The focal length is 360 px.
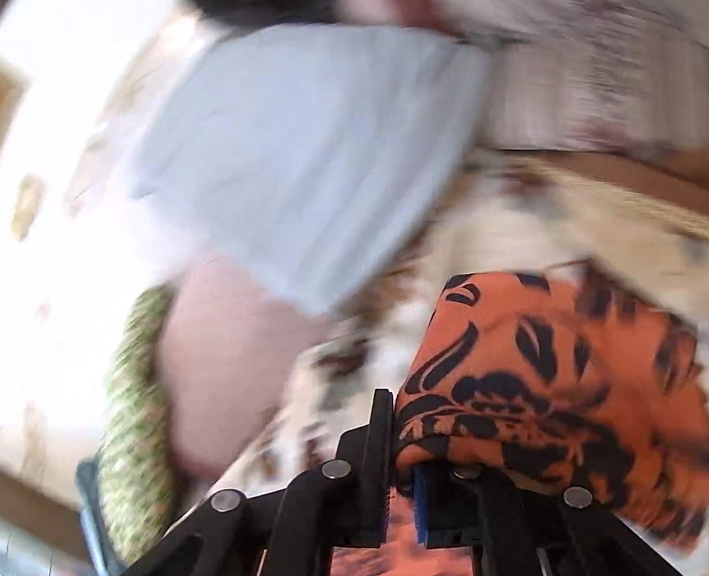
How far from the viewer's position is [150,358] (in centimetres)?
53.9

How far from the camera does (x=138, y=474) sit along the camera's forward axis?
0.504m

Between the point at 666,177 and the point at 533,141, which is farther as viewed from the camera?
the point at 533,141

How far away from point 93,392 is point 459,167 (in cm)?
108.9

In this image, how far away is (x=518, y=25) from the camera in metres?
0.314

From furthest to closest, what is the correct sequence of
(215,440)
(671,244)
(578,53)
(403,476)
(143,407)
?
(215,440) > (143,407) > (578,53) > (671,244) > (403,476)

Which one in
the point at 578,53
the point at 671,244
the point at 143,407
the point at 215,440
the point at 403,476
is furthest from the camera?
the point at 215,440

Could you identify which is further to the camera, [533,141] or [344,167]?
[344,167]

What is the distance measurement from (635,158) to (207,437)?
707mm

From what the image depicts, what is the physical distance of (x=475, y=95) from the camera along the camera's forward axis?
309 mm

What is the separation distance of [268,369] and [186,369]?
0.546 feet

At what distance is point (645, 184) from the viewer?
0.750 feet

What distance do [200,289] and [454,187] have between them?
18.57 inches

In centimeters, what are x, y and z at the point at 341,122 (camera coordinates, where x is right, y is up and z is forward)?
(-1.8, 17.9, 36.0)

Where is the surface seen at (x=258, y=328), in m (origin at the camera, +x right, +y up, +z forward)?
(-0.141, -0.057, 0.509)

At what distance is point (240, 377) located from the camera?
0.522 meters

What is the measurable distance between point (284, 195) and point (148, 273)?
1.750ft

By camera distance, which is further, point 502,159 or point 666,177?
point 502,159

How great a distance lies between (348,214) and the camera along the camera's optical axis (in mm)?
345

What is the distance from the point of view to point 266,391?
0.516m

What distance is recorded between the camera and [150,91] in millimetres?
562

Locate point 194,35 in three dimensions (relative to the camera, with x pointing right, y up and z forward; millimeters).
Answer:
(-335, 502, 531)

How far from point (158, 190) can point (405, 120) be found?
0.381 meters
